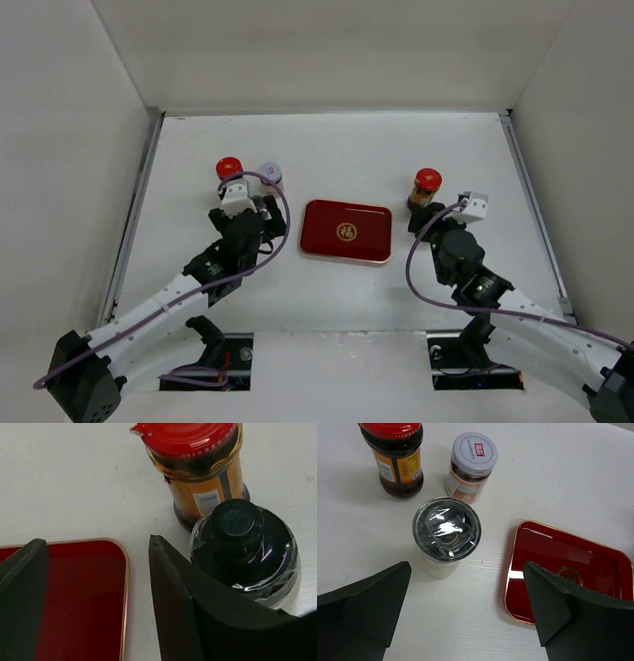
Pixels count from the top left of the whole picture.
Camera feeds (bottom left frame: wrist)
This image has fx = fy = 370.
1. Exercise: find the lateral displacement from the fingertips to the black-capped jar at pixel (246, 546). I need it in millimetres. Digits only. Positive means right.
+71
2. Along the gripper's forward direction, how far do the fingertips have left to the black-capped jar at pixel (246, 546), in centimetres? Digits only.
1.4
